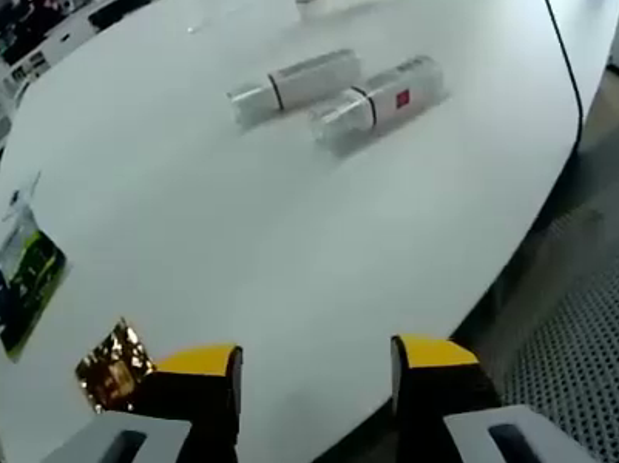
* **the spot at [545, 64] camera range:** 25.5 cm
* **range to the spot at [287, 335]:** 16.6 cm
* **closest to lens, the spot at [524, 135] or the spot at [164, 162]:** The spot at [524, 135]
* **nearest to cam (the spot at [87, 216]|the spot at [158, 298]):** The spot at [158, 298]
* **depth to the spot at [252, 190]:** 22.6 cm
* **Euclidean the spot at [287, 335]–the spot at [252, 190]:** 10.6 cm
* **3D dist the spot at [545, 64] to the spot at [524, 135]:** 14.8 cm
